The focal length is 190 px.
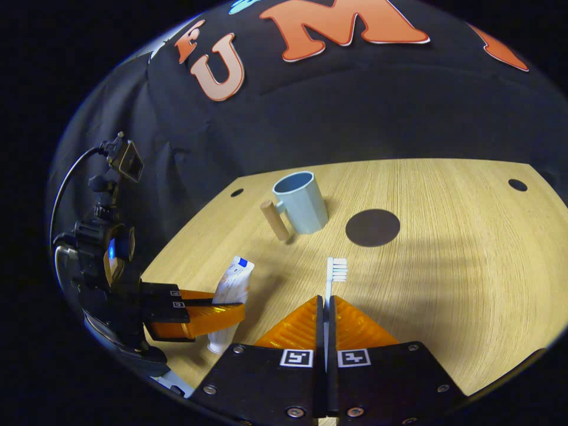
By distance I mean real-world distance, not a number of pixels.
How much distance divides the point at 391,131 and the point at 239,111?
18.63 inches

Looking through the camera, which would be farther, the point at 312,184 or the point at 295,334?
the point at 312,184

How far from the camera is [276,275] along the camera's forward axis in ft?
0.896

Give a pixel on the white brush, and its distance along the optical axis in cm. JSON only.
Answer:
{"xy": [334, 273], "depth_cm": 14.0}

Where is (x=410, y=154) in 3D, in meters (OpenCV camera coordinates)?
(0.322, -0.180, 0.387)

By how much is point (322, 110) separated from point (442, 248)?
0.442 meters

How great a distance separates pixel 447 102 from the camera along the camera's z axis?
0.703 feet

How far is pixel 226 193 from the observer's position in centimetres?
66.1

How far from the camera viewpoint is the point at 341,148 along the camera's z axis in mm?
484

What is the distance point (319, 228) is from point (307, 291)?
0.421 ft

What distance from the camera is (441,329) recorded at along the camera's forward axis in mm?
107

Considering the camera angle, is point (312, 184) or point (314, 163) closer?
point (312, 184)

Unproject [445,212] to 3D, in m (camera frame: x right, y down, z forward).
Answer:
(0.263, -0.004, 0.226)

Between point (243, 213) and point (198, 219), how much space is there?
21.3 cm

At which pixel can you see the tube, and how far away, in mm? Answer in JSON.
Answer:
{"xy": [232, 290], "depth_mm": 196}

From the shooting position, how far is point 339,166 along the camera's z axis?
49.4 centimetres

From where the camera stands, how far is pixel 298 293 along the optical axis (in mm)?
234

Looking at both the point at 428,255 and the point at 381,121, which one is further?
the point at 381,121

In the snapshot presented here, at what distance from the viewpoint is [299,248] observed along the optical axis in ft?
0.992
